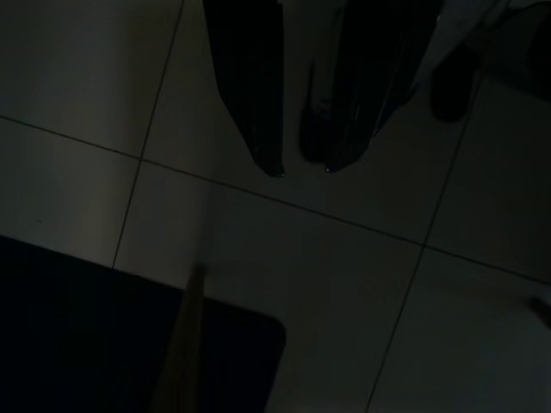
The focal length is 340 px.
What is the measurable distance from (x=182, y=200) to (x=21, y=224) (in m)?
0.333

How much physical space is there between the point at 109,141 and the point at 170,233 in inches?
8.51

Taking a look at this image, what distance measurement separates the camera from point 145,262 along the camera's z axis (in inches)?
27.33

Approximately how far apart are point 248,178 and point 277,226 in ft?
0.367

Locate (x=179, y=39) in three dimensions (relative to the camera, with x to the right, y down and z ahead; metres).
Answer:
(-0.180, -0.326, 0.640)

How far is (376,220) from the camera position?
0.684 metres

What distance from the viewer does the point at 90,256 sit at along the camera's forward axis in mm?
692

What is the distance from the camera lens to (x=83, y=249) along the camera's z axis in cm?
69.2

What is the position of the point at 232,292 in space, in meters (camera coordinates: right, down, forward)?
(-0.087, 0.165, 0.702)

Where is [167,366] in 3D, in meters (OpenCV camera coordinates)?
(-0.135, 0.193, 0.427)

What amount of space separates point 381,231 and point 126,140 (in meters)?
0.534

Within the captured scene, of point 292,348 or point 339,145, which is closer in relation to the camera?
point 339,145

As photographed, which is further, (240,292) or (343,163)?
(240,292)

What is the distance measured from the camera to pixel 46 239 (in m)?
0.690

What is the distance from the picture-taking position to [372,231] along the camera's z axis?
27.01 inches

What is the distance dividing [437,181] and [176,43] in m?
0.568

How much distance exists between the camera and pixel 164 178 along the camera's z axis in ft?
2.220

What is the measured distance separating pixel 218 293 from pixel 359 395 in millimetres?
376

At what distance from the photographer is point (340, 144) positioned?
83 mm

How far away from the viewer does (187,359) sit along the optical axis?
17.44 inches

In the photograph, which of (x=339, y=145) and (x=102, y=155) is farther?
(x=102, y=155)
